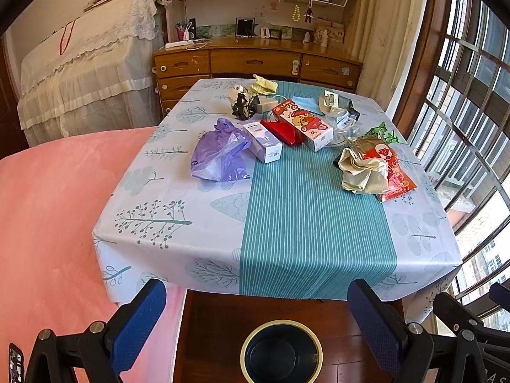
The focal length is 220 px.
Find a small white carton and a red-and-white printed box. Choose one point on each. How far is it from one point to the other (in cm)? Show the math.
Small white carton: at (263, 141), depth ≈ 35.9 cm
Red-and-white printed box: at (302, 124), depth ≈ 39.0 cm
Gap across the image ≈ 9.1 cm
Depth gap = 39.0 − 35.9 = 3.1 cm
Distance = √(gap across the image² + depth gap²) = √(9.1² + 3.1²) = 9.6 cm
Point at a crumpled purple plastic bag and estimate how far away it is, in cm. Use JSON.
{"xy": [218, 151], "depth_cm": 29.3}
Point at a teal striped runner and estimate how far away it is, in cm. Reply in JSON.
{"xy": [312, 213], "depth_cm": 31.4}
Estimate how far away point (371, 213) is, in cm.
32.0
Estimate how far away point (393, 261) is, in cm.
26.9
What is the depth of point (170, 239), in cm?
27.9
